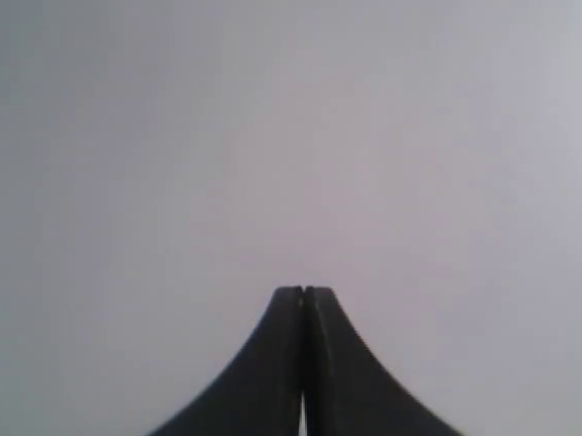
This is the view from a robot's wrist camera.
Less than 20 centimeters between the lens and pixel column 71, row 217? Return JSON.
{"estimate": false}
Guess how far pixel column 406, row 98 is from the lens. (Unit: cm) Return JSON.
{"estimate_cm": 48.6}
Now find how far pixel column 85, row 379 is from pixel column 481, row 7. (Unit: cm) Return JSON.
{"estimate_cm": 51.5}
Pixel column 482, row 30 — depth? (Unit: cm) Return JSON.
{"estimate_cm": 49.4}
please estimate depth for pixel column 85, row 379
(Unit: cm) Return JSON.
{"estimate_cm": 46.7}
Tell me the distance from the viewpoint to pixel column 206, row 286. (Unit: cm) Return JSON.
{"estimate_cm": 47.5}
